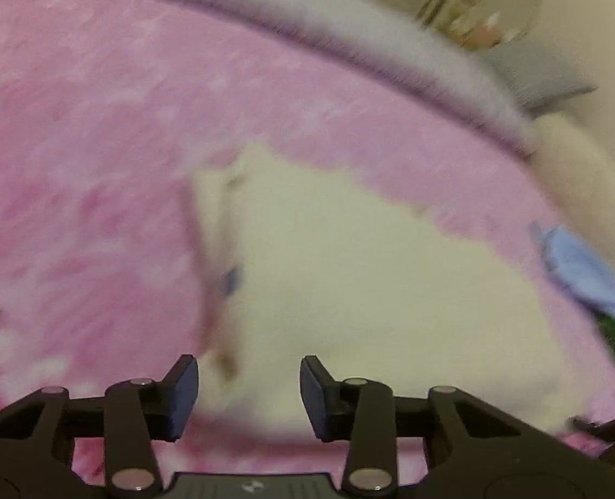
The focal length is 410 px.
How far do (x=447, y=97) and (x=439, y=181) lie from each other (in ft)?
1.65

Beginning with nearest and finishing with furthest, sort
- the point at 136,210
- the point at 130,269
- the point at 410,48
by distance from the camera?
the point at 130,269 → the point at 136,210 → the point at 410,48

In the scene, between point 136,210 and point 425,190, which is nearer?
point 136,210

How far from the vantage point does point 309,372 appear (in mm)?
124

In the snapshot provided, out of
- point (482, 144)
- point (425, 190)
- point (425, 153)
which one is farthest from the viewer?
point (482, 144)

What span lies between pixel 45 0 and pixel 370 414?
2.406 feet

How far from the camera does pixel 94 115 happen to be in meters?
0.35

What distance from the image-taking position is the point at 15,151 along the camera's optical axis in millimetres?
265

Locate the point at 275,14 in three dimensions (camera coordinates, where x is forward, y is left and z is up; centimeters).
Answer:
(77.8, 5.6, 51.2)

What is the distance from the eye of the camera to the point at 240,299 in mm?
276

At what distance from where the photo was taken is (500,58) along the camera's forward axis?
1.30 m

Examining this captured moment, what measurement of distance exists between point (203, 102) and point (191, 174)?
0.16 m

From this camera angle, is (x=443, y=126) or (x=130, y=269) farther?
(x=443, y=126)

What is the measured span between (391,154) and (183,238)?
471 mm

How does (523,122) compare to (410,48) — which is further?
(523,122)

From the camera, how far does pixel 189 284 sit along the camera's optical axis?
0.27 metres

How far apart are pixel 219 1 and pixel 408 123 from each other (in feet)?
1.58

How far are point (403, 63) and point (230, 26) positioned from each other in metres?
0.47

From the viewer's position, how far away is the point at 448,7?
182.1cm

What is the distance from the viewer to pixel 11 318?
182mm

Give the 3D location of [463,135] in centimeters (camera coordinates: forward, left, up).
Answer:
(107.2, -45.0, 32.6)

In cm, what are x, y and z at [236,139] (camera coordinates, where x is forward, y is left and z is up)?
(44.8, 7.9, 12.6)

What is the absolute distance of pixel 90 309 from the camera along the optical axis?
21.8 cm
